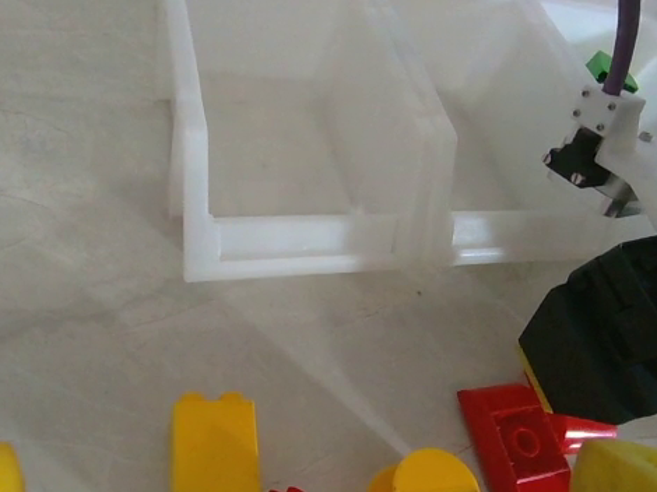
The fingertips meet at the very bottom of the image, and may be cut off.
> Relative to the gripper, how far over to the left or right is the yellow bricks (metres)?
0.029 metres to the left
> If we only count the gripper's forward direction, how far is the yellow bricks from the fingertips (metres)?
approx. 0.085 metres
